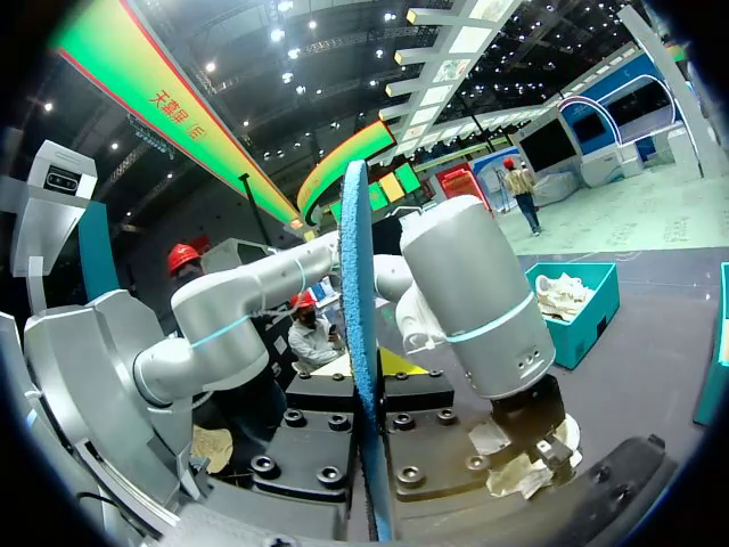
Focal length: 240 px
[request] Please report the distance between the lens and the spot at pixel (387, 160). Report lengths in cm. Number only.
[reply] 841.7
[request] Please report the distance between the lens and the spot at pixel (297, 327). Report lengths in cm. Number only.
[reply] 204.7
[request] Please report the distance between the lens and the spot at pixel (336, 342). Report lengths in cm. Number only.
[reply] 210.2
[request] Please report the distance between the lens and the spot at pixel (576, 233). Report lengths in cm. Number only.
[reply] 277.1
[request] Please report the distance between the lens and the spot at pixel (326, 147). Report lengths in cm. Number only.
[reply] 761.7
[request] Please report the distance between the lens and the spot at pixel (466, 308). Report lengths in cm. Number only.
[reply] 18.0
